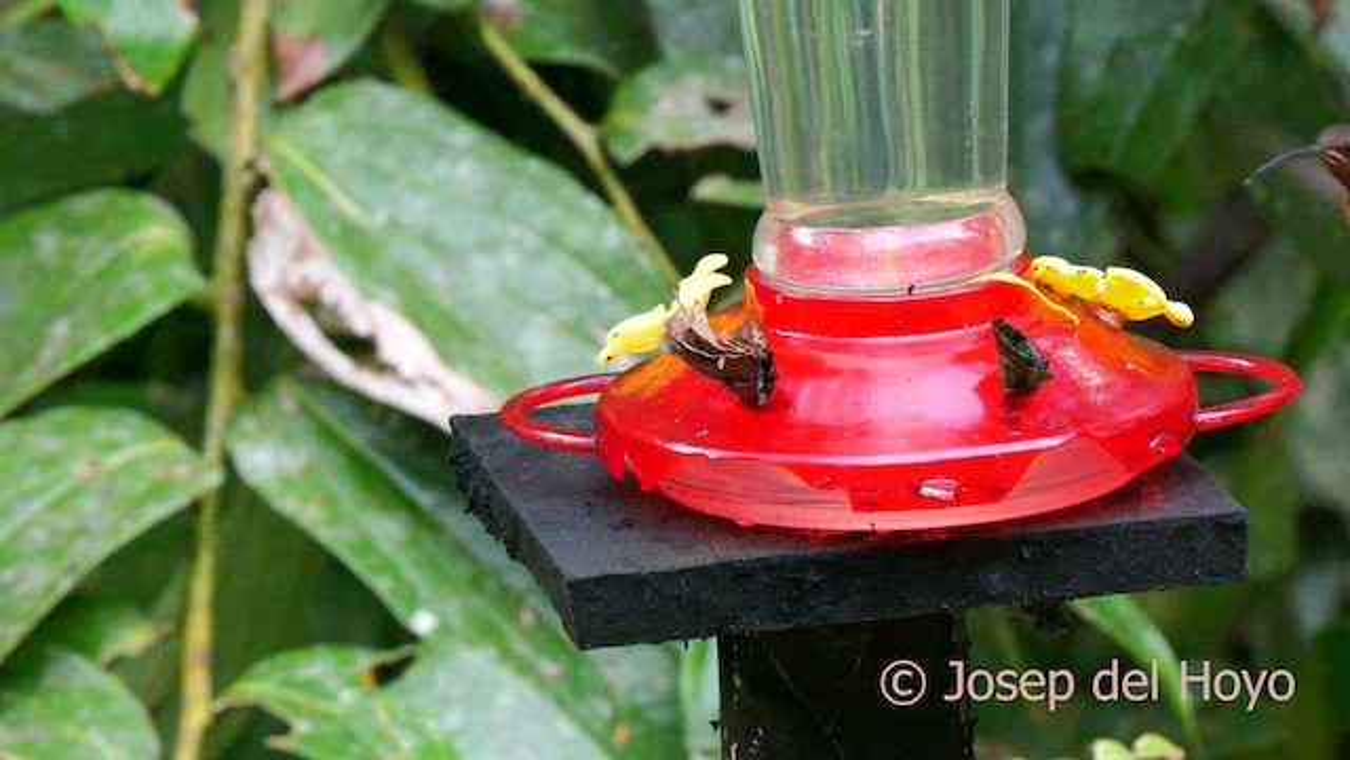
**Question:** Tell me the distance between the red plastic feeder base @ x=901, y=414 and the yellow plastic flower @ x=1100, y=290.
**Answer:** Just about 81 millimetres.

**Question:** how long the black wooden platform in real life
**Answer:** Estimated 178 millimetres.

**Question:** Give me the longest visible dimension of the red plastic feeder base.
**Answer:** It measures roughly 185 millimetres.

